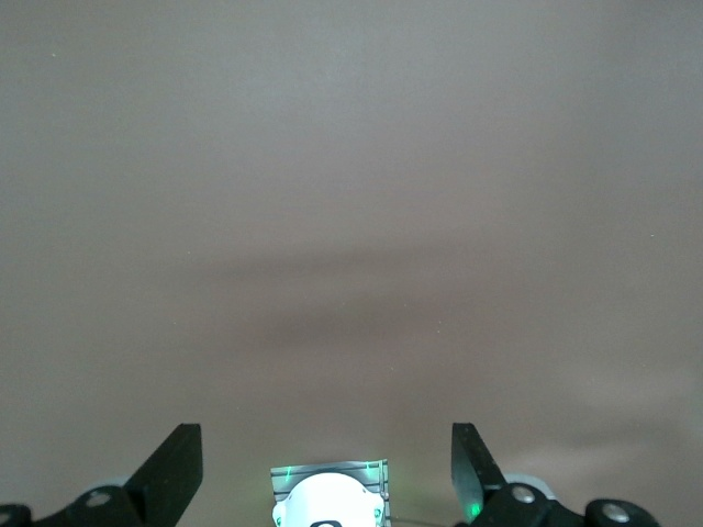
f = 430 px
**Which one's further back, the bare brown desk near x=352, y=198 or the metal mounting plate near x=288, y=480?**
The farther one is the metal mounting plate.

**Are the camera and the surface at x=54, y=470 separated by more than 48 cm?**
Yep

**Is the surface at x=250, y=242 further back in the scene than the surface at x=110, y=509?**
Yep

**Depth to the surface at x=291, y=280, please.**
61.6 cm from the camera.

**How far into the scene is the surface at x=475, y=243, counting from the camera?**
About 61.8 cm.

